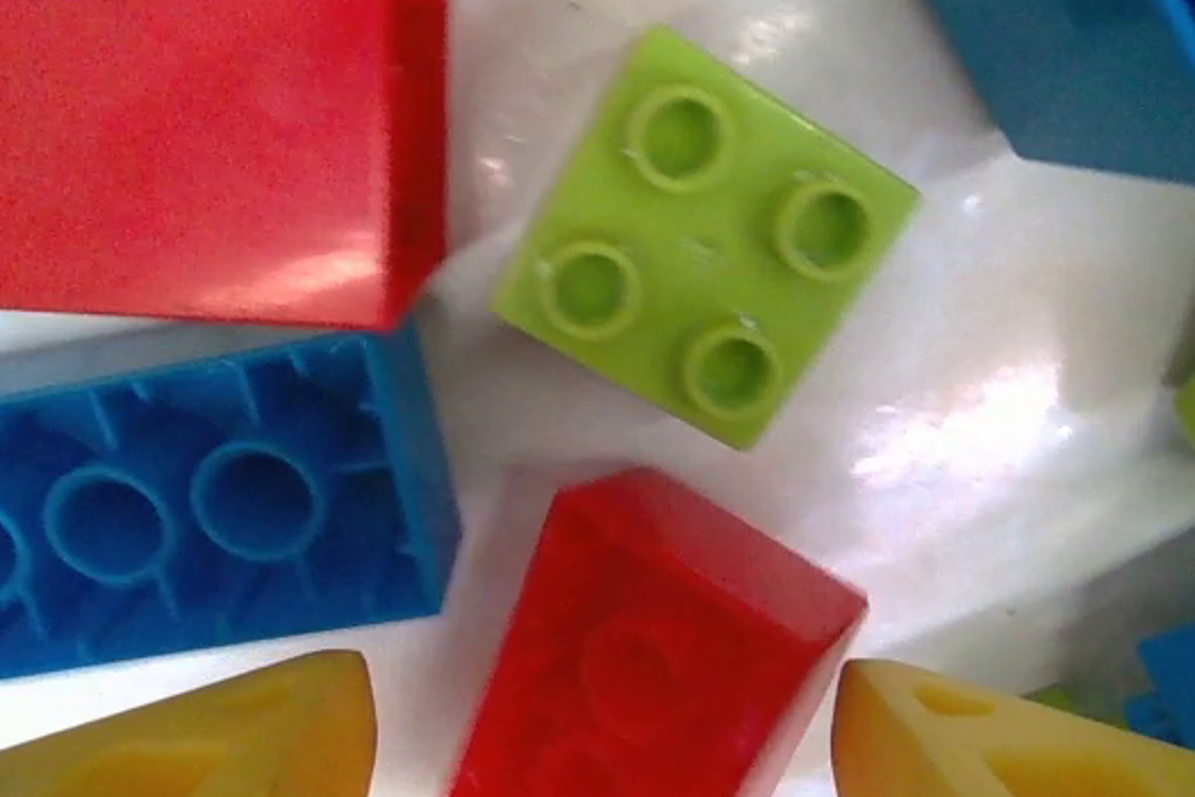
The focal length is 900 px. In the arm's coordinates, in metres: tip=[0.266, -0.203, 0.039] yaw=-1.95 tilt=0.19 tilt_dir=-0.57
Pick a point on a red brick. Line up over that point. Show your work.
Red brick: pixel (636, 709)
Where the gripper would land: (605, 701)
Error right in the image ≈ 0.003 m
Error up in the image ≈ 0.004 m
Image right, in the arm's axes = (cos(yaw), sin(yaw)) = (cos(-1.95), sin(-1.95)) = (-0.370, -0.929)
Image up, in the arm's axes = (-sin(yaw), cos(yaw)) = (0.929, -0.370)
Move = error right × image right + error up × image up = 0.003 × (-0.370, -0.929) + 0.004 × (0.929, -0.370) = (0.003, -0.004) m
Target = tip + move = (0.266, -0.203) + (0.003, -0.004) = (0.269, -0.207) m
Distance to move = √(0.003² + (-0.004)²) = 0.005 m
Already lined up (within 0.02 m)? 0.005 < 0.02, so yes
